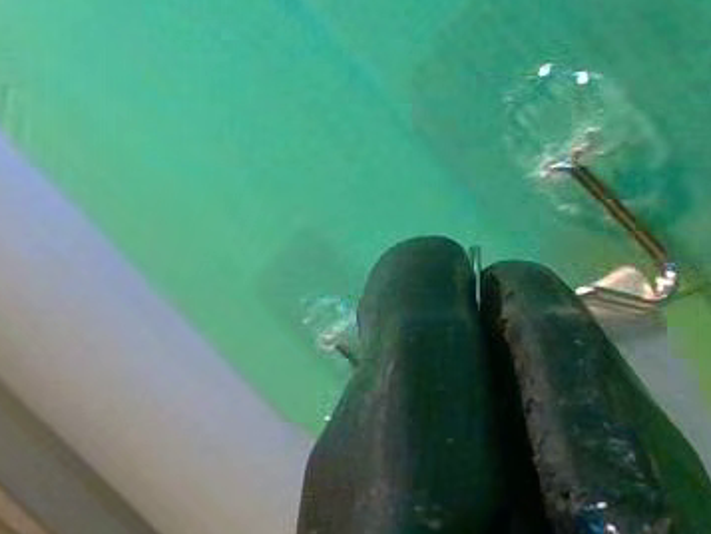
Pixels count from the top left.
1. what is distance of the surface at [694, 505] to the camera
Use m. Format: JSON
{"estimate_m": 0.059}
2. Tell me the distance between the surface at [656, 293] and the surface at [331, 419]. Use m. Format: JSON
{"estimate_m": 0.059}
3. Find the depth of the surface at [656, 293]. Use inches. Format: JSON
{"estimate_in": 4.3}
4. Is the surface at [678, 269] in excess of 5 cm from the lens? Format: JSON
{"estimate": true}
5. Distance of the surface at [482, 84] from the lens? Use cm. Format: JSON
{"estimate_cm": 10.4}
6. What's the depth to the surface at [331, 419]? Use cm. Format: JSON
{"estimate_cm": 7.1}
